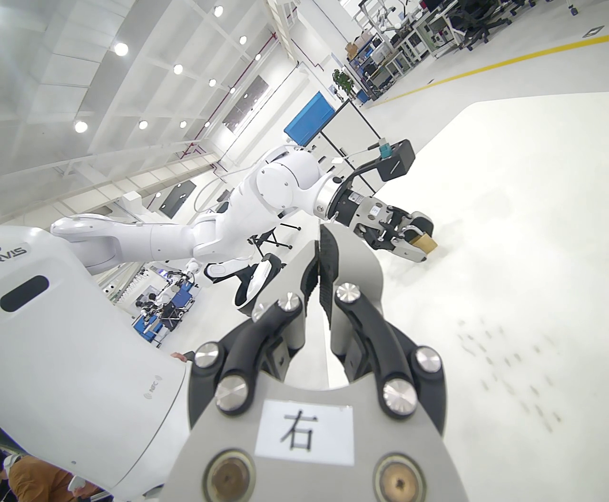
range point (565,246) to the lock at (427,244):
6.0 inches.
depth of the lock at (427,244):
13.8 inches.
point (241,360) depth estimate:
2.6 inches.
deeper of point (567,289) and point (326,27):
Point (326,27).
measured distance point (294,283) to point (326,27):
232.2 inches.
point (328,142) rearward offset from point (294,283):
78.6 inches.
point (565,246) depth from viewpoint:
8.7 inches.
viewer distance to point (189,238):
19.7 inches.
